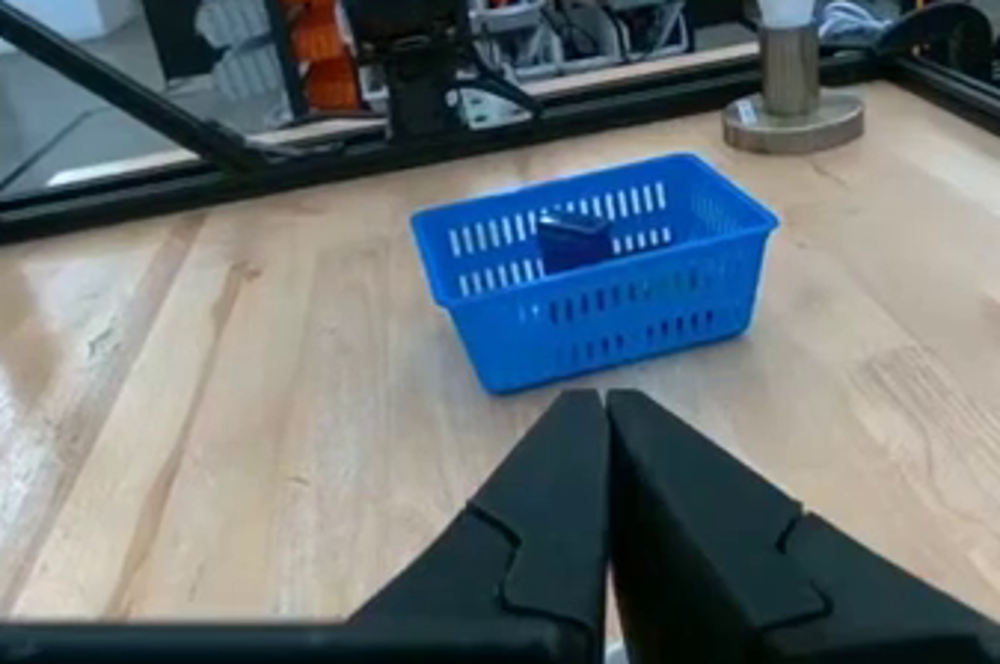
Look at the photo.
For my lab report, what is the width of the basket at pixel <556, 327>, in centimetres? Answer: 15cm.
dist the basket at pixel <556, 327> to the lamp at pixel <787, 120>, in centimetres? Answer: 32cm.
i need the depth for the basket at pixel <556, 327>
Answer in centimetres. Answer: 42cm.
